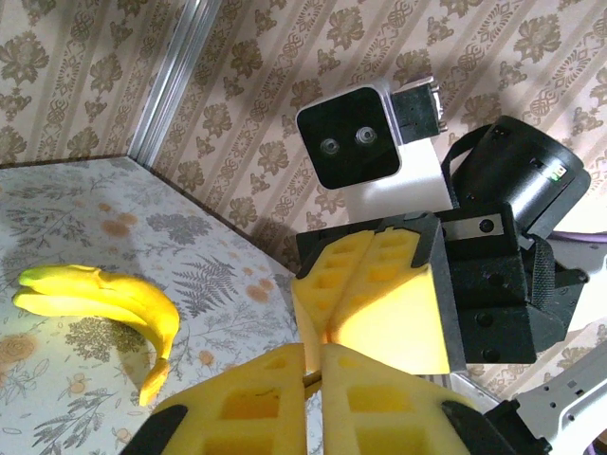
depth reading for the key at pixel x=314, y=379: 8.8 cm
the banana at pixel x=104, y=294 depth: 37.6 cm
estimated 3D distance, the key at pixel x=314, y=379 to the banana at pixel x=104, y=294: 35.7 cm
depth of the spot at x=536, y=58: 58.7 cm
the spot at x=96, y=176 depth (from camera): 64.0 cm
